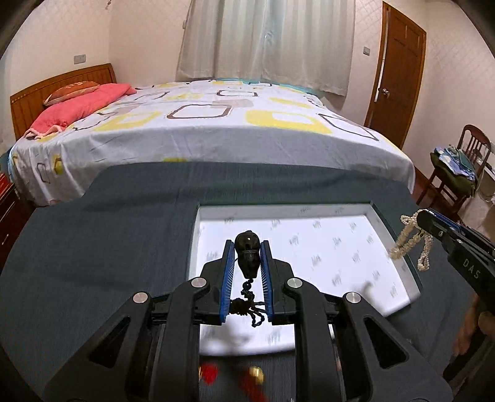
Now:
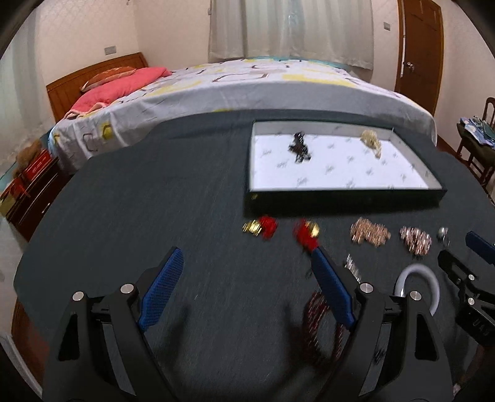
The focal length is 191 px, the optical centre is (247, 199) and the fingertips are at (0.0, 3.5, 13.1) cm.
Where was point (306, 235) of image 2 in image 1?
[250, 383]
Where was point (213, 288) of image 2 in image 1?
out of view
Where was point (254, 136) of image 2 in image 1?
[198, 225]
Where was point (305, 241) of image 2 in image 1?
[248, 390]
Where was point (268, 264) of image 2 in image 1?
out of view
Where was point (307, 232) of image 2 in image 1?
[251, 380]
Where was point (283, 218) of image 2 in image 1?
[225, 361]
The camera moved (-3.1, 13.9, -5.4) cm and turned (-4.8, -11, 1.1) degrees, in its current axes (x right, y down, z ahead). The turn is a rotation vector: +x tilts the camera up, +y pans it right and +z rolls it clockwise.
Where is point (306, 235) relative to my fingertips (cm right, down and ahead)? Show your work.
Match in image 1: (250, 383)
Lens distortion: too large to triangulate
Estimated depth ≈ 19.1 cm
Right of the camera ≈ 6.1 cm
Down from the camera ≈ 3.7 cm
From the fingertips = (right, down, depth) − fingertips = (6.1, 3.7, 19.1) − (0.0, 3.5, 13.1) = (6.1, 0.2, 6.0) cm
Between the fingers? no
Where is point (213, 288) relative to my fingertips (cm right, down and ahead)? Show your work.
Match in image 1: out of view, so can't triangulate
Estimated depth ≈ 16.5 cm
Right of the camera ≈ -3.3 cm
Down from the camera ≈ 8.4 cm
From the fingertips = (right, down, depth) − fingertips = (-3.3, 8.4, 16.5) − (0.0, 3.5, 13.1) = (-3.3, 4.9, 3.4) cm
Between the fingers? no
